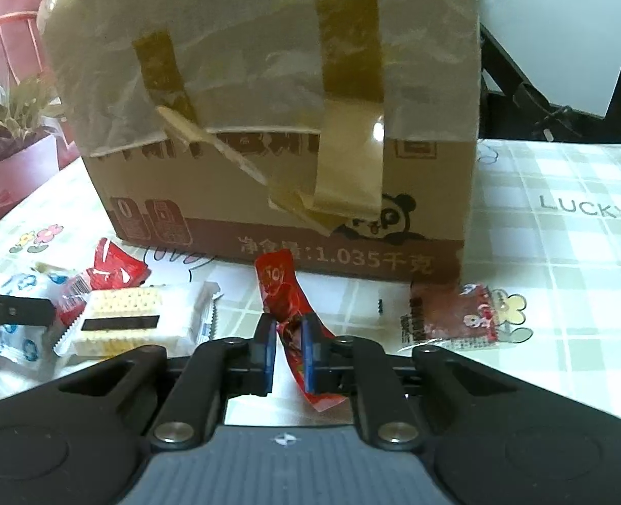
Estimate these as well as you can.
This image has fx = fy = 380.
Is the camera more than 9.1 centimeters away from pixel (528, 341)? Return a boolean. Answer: true
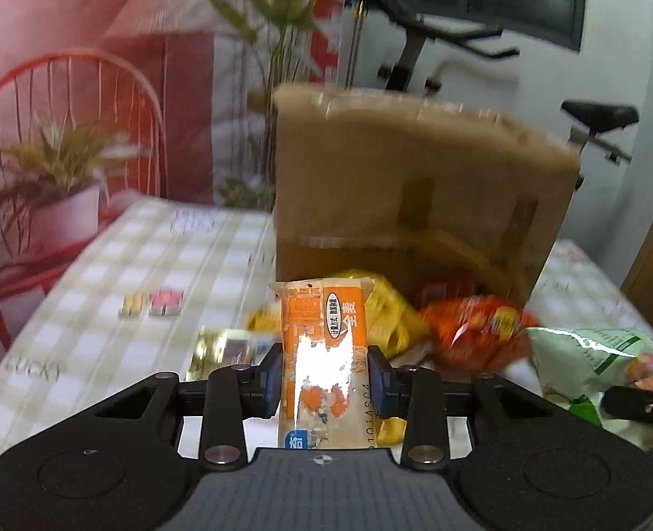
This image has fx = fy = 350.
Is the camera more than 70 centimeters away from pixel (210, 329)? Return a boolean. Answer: false
